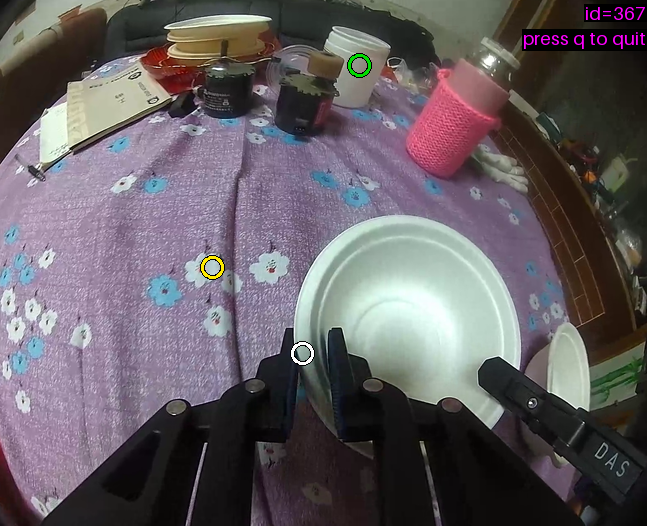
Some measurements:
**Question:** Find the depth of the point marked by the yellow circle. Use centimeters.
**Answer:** 15.4

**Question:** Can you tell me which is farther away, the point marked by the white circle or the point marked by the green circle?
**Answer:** point marked by the green circle

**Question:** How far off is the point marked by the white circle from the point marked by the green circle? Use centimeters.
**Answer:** 32.8

